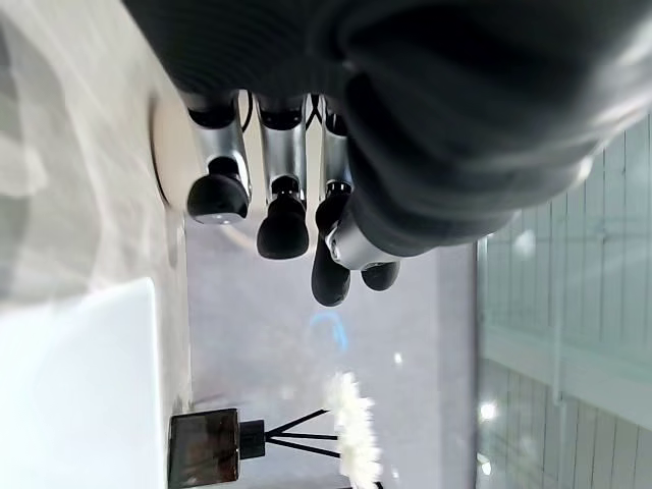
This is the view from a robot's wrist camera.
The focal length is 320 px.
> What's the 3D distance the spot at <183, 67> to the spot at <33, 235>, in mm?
It's about 56mm.
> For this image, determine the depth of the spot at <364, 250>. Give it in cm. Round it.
10cm.
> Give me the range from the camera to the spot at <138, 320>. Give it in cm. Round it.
About 17cm from the camera.
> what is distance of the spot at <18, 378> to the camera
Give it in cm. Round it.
Approximately 7cm.
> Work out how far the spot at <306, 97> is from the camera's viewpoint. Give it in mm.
Close to 134mm.
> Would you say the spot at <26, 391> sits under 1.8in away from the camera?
No
